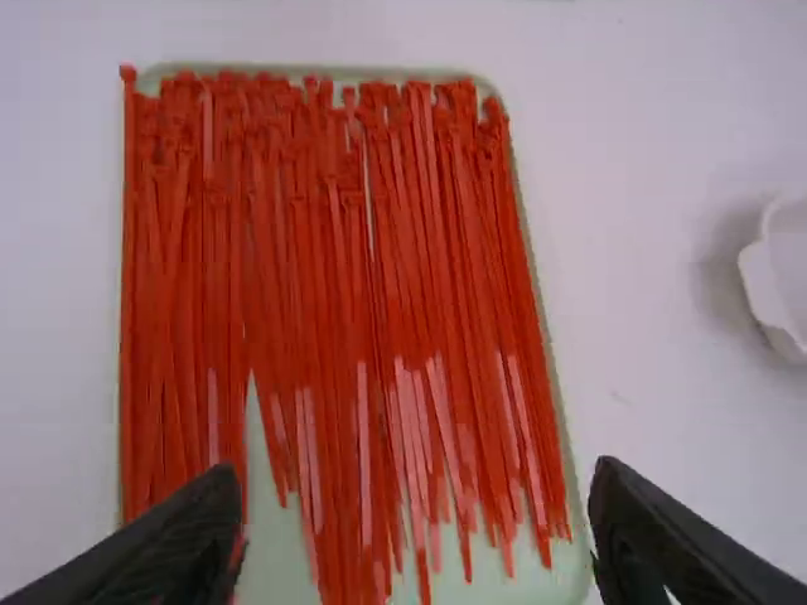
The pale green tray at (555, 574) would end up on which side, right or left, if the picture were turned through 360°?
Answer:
right
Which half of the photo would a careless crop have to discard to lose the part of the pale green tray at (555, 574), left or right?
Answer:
right
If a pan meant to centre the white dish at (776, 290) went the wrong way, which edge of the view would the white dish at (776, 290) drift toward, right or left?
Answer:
right
